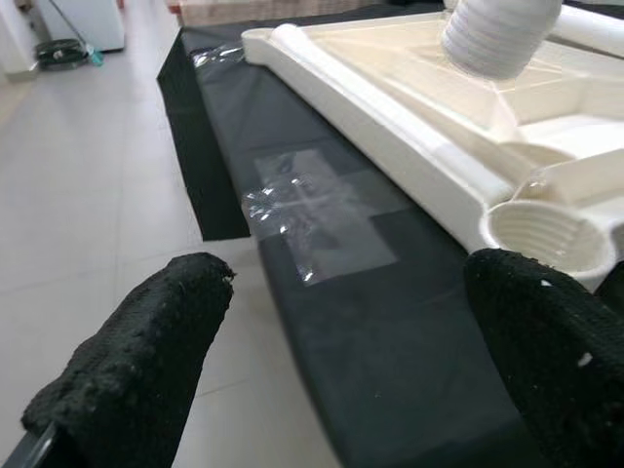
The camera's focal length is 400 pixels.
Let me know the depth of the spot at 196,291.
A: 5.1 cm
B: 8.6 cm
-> B: 8.6 cm
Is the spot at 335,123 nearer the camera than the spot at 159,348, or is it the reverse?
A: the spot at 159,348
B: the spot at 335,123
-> A: the spot at 159,348
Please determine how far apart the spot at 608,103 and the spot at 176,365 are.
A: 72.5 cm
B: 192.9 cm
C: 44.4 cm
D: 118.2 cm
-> C: 44.4 cm
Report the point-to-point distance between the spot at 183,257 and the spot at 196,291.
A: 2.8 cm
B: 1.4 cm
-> B: 1.4 cm
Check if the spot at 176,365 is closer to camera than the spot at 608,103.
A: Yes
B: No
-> A: Yes
